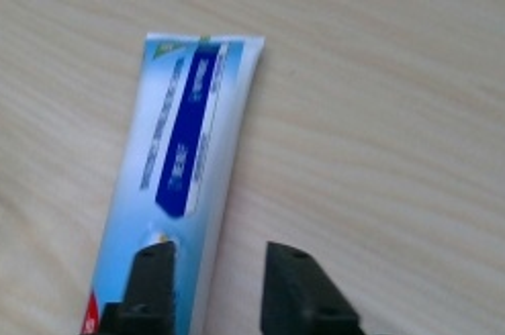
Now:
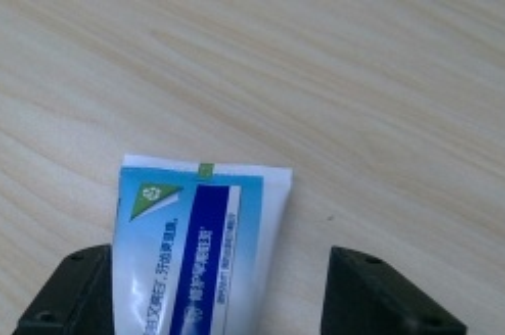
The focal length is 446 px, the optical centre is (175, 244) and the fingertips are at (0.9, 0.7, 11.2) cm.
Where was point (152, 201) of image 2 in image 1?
[167, 50]
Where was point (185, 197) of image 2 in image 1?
[188, 50]
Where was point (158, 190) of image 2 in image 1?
[171, 44]
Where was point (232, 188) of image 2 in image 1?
[221, 47]
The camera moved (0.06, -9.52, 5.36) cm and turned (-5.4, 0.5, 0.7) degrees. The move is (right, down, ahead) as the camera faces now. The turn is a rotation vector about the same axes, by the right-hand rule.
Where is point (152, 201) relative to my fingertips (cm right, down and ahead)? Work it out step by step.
In image 1: (167, 50)
Lens distortion: small
Corrected for the turn = (167, 50) rotated by (5.4, -0.5, -0.7) degrees = (160, -2)
Disparity in y = -2 - 201 = -203 px
Pixels from centre = -2 - 244 = -246 px
Depth = (focal length · move down - pixels from centre · move ahead) / disparity = (446 · (-9.52) - (-246) · 5.36) / (-203) = (-4245.92 - (-1318.56)) / (-203) = -2927.36 / (-203) = 14.4 cm
Right of the camera = (x - centre x) · depth / focal length = (152 - 175) · 14.4 / 446 = -0.7 cm
Down from the camera = (y - centre y) · depth / focal length = (201 - 244) · 14.4 / 446 = -1.4 cm
From the fingertips = (right, down, depth) - fingertips = (-0.7, -1.4, 14.4) - (0.9, 0.7, 11.2) = (-1.6, -2.1, 3.2) cm
Between the fingers? no
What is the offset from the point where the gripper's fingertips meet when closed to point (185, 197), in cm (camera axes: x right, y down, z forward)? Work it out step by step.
In image 1: (188, 50)
Lens distortion: small
Corrected for the turn = (188, 50) rotated by (5.4, -0.5, -0.7) degrees = (182, -2)
Disparity in y = -2 - 197 = -199 px
Pixels from centre = -2 - 244 = -246 px
Depth = (focal length · move down - pixels from centre · move ahead) / disparity = (446 · (-9.52) - (-246) · 5.36) / (-199) = (-4245.92 - (-1318.56)) / (-199) = -2927.36 / (-199) = 14.7 cm
Right of the camera = (x - centre x) · depth / focal length = (185 - 175) · 14.7 / 446 = 0.3 cm
Down from the camera = (y - centre y) · depth / focal length = (197 - 244) · 14.7 / 446 = -1.5 cm
From the fingertips = (right, down, depth) - fingertips = (0.3, -1.5, 14.7) - (0.9, 0.7, 11.2) = (-0.6, -2.2, 3.5) cm
Between the fingers? no
